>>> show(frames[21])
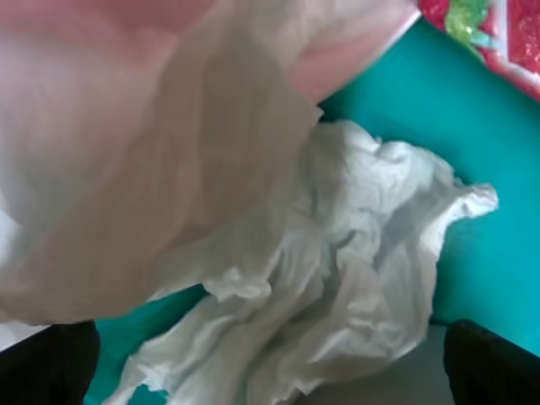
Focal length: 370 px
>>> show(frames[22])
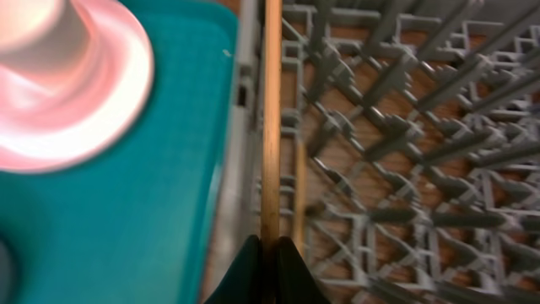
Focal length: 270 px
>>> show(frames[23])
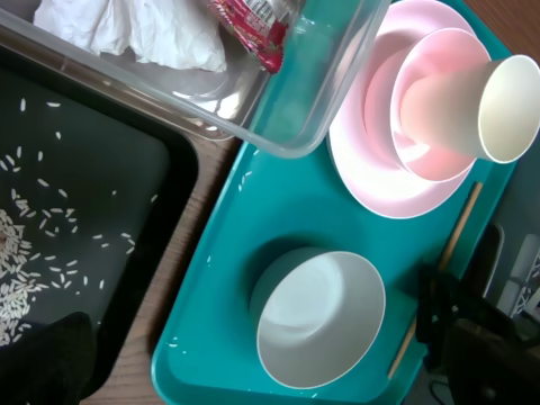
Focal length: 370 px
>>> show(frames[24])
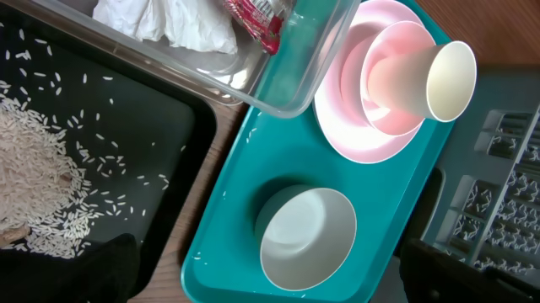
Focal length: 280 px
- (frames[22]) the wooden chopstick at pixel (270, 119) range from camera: 105 mm.
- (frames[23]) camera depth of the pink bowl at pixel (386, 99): 286 mm.
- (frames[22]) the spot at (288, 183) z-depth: 241 mm.
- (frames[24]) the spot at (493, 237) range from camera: 338 mm.
